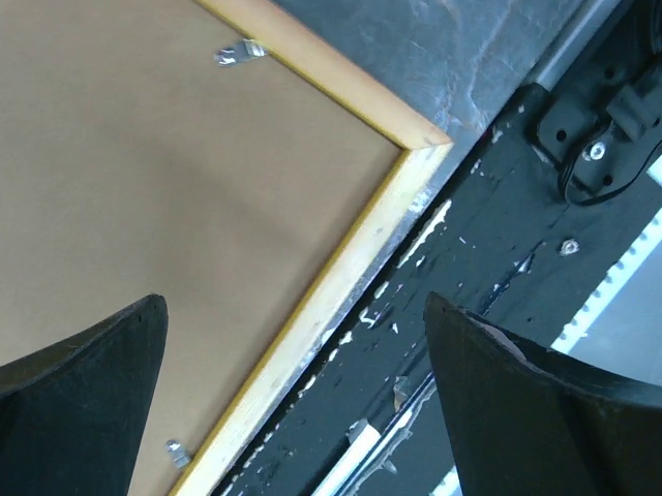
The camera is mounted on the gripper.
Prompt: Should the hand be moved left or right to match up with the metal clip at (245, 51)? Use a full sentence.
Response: Relative to the end effector, the metal clip at (245, 51) falls on the left.

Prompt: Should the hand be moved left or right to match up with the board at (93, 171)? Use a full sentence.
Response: Relative to the end effector, the board at (93, 171) falls on the left.

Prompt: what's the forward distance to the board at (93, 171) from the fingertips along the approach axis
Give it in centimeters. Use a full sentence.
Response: Along where the gripper points, the separation between its tips and the board at (93, 171) is 8 cm.

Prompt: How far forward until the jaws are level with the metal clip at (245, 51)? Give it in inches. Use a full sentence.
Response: Moving straight along its axis, the tool tip reaches the level of the metal clip at (245, 51) after 5 in.

